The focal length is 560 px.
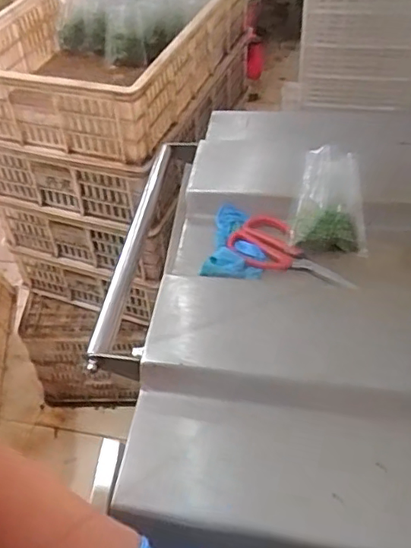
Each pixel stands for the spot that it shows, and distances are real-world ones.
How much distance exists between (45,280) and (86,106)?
2.007 feet

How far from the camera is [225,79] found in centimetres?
144.2

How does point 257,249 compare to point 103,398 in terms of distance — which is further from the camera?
point 103,398

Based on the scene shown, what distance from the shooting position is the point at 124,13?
1.35 m

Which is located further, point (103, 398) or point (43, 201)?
point (103, 398)

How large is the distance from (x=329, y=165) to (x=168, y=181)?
470 millimetres

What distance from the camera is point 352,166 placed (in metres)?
0.75

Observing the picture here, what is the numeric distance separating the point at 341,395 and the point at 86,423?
1.30 m

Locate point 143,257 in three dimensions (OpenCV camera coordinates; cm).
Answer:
(-14.0, -3.6, 125.9)

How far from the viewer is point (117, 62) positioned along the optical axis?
55.07 inches

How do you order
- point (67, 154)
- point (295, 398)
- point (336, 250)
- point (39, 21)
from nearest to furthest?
point (295, 398), point (336, 250), point (67, 154), point (39, 21)

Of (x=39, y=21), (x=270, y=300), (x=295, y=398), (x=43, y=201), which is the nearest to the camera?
(x=295, y=398)

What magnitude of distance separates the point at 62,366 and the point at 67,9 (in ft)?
3.10

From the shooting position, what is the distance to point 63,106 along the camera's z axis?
1.05 metres

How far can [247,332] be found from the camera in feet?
2.02

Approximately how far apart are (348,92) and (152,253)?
854 mm

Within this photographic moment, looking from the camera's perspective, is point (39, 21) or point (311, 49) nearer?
point (39, 21)

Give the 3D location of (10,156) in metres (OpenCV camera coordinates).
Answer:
(-0.427, -0.256, 1.203)

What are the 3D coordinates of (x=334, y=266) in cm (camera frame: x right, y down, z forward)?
(16.0, -1.0, 72.2)

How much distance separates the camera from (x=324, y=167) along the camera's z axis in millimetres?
765

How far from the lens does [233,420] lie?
1.859 ft

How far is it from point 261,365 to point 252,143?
42.7 cm

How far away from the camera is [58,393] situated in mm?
1699
